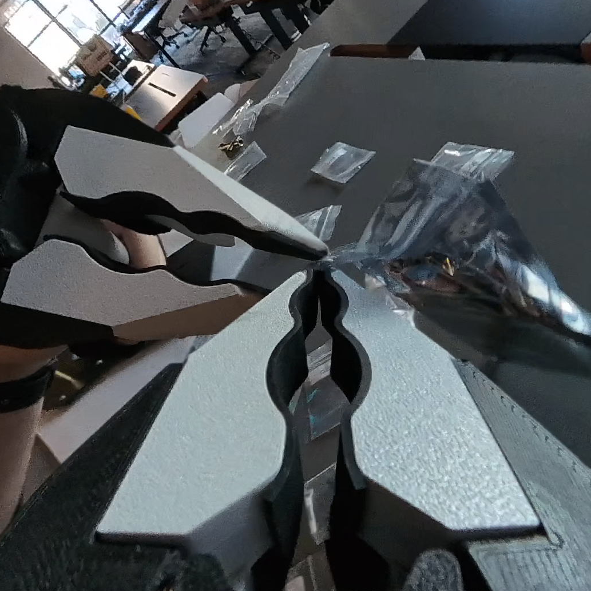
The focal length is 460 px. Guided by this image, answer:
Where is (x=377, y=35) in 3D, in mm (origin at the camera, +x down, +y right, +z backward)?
(-314, 101, -566)

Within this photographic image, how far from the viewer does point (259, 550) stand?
0.241 feet

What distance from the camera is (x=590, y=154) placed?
266 mm

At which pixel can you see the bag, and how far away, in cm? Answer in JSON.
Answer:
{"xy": [460, 257], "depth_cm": 11.5}

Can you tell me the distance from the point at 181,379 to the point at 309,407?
0.678 ft

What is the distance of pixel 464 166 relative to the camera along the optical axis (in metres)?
0.323

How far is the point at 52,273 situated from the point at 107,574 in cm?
12.1

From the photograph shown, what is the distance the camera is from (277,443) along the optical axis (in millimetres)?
77

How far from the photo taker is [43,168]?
170mm

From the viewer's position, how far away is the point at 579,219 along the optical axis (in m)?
0.245

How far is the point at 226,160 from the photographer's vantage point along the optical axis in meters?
0.641

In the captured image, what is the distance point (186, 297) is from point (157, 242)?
0.256 feet

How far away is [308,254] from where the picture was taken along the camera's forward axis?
0.507 ft

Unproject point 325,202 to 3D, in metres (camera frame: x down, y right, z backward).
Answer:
(-0.083, 0.029, -0.419)

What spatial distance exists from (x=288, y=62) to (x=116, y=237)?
62.0 centimetres
